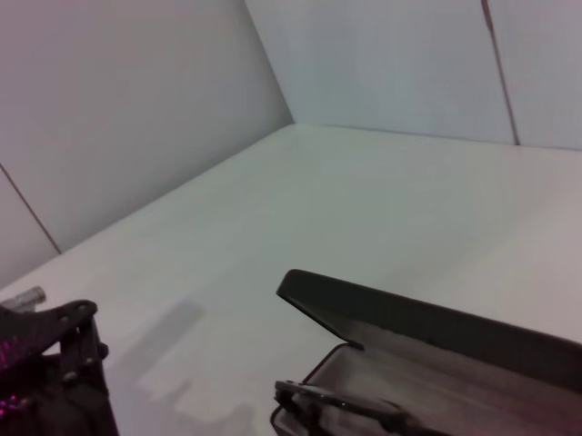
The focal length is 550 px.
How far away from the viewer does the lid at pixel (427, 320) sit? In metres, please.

0.225 metres.

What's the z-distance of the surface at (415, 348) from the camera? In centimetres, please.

24.7 centimetres.

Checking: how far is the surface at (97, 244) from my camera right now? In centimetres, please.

67.9 centimetres.

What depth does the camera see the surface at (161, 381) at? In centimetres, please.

39.0 centimetres.

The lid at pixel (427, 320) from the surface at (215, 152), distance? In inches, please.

24.6 inches.

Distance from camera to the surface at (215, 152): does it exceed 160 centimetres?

No.

